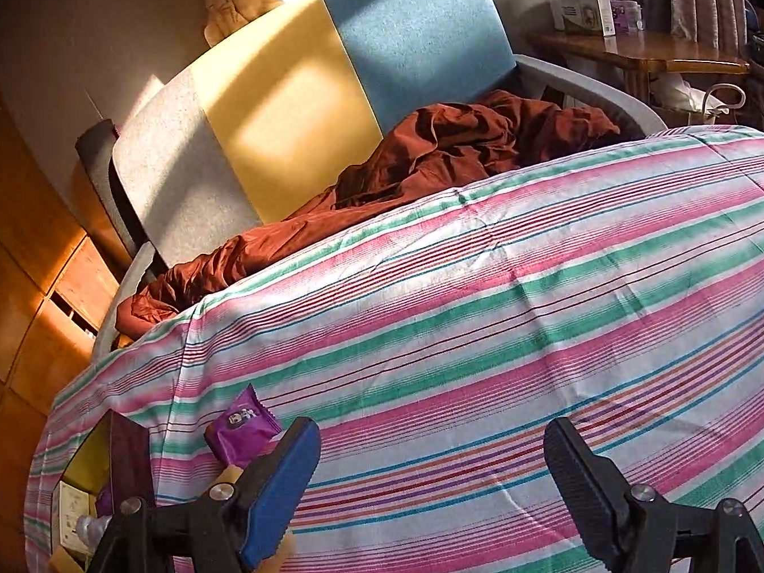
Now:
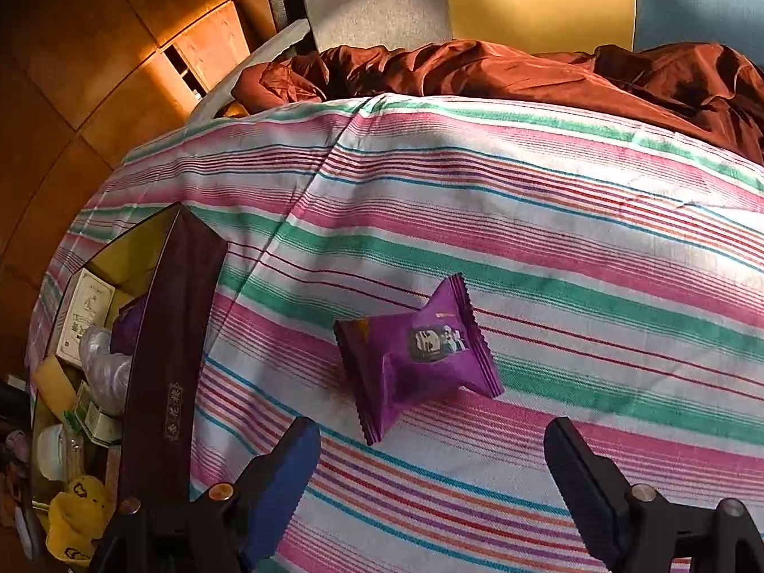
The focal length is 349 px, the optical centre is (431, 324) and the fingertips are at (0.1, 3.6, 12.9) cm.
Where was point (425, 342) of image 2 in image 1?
[234, 419]
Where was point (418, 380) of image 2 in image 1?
[238, 439]
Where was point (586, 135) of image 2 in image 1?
[312, 263]
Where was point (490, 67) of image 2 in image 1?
[250, 250]
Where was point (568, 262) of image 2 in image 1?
[307, 348]
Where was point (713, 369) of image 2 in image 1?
[414, 351]
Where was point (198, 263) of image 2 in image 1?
[136, 447]
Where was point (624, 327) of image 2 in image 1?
[344, 364]
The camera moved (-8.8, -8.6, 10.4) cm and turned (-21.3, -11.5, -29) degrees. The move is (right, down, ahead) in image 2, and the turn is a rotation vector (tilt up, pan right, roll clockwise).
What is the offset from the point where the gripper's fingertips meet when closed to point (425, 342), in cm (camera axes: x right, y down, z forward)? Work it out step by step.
Match in image 1: (234, 419)
Lens distortion: significant, but it mostly cancels in the depth
Without the rotation = (234, 419) rotated by (21.3, 11.5, 29) degrees = (326, 207)
Disparity in y = 207 - 342 = -135 px
Pixels from centre = 207 - 324 = -117 px
Depth = (focal length * move down - pixels from centre * move ahead) / disparity = (349 * (-8.6) - (-117) * 10.4) / (-135) = (-3001.4 - (-1216.8)) / (-135) = -1784.6 / (-135) = 13.2 cm
Right of the camera = (x - centre x) * depth / focal length = (425 - 431) * 13.2 / 349 = -0.2 cm
Down from the camera = (y - centre y) * depth / focal length = (342 - 324) * 13.2 / 349 = 0.7 cm
From the fingertips = (right, down, depth) - fingertips = (-0.2, 0.7, 13.2) - (0.1, 3.6, 12.9) = (-0.3, -2.9, 0.3) cm
Would the fingertips close on that exact spot? no
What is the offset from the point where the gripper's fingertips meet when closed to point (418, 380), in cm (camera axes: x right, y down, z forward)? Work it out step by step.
Match in image 1: (238, 439)
Lens distortion: significant, but it mostly cancels in the depth
Without the rotation = (238, 439) rotated by (21.3, 11.5, 29) degrees = (323, 226)
Disparity in y = 226 - 380 = -154 px
Pixels from centre = 226 - 324 = -98 px
Depth = (focal length * move down - pixels from centre * move ahead) / disparity = (349 * (-8.6) - (-98) * 10.4) / (-154) = (-3001.4 - (-1019.2)) / (-154) = -1982.2 / (-154) = 12.9 cm
Right of the camera = (x - centre x) * depth / focal length = (418 - 431) * 12.9 / 349 = -0.5 cm
Down from the camera = (y - centre y) * depth / focal length = (380 - 324) * 12.9 / 349 = 2.1 cm
From the fingertips = (right, down, depth) - fingertips = (-0.5, 2.1, 12.9) - (0.1, 3.6, 12.9) = (-0.6, -1.5, 0.0) cm
Would the fingertips close on that exact spot? maybe
